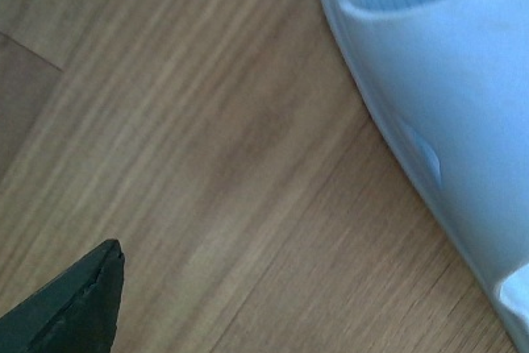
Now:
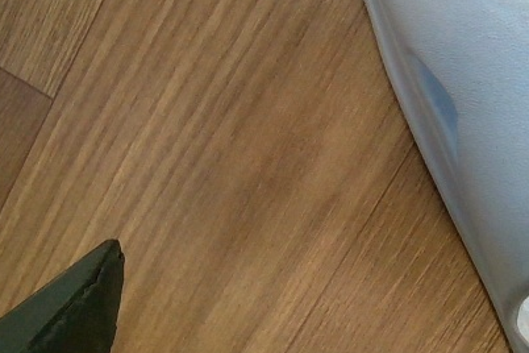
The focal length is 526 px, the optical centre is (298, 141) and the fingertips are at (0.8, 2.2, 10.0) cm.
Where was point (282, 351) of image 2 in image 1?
[252, 285]
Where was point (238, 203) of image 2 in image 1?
[221, 165]
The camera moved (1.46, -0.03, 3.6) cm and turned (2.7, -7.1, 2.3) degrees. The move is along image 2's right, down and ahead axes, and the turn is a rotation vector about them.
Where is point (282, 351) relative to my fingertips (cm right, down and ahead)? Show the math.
In image 1: (252, 285)
Lens distortion: small
With the camera's turn undone = (252, 285) rotated by (-2.7, 7.1, -2.3) degrees = (323, 312)
Disparity in x = 323 − 282 = 41 px
Pixels from centre = 323 − 298 = 25 px
Depth = (focal length × move right − pixels from centre × move ahead) ÷ disparity = (526 × 1.46 − 25 × 3.6) ÷ 41 = (767.96 − 90) ÷ 41 = 677.96 ÷ 41 = 16.5 cm
Right of the camera = (x − centre x) × depth ÷ focal length = (282 − 298) × 16.5 ÷ 526 = -0.5 cm
Down from the camera = (y − centre y) × depth ÷ focal length = (351 − 141) × 16.5 ÷ 526 = 6.6 cm
Offset = (right, down, depth) − fingertips = (-0.5, 6.6, 16.5) − (0.8, 2.2, 10.0) = (-1.3, 4.4, 6.5) cm
Would the fingertips close on that exact spot? no
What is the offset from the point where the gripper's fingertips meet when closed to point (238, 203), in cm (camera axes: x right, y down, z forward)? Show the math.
In image 1: (221, 165)
Lens distortion: small
With the camera's turn undone = (221, 165) rotated by (-2.7, 7.1, -2.3) degrees = (288, 191)
Disparity in x = 288 − 238 = 50 px
Pixels from centre = 288 − 298 = -10 px
Depth = (focal length × move right − pixels from centre × move ahead) ÷ disparity = (526 × 1.46 − (-10) × 3.6) ÷ 50 = (767.96 − (-36)) ÷ 50 = 803.96 ÷ 50 = 16.1 cm
Right of the camera = (x − centre x) × depth ÷ focal length = (238 − 298) × 16.1 ÷ 526 = -1.8 cm
Down from the camera = (y − centre y) × depth ÷ focal length = (203 − 141) × 16.1 ÷ 526 = 1.9 cm
Offset = (right, down, depth) − fingertips = (-1.8, 1.9, 16.1) − (0.8, 2.2, 10.0) = (-2.6, -0.3, 6.1) cm
Would the fingertips close on that exact spot? no
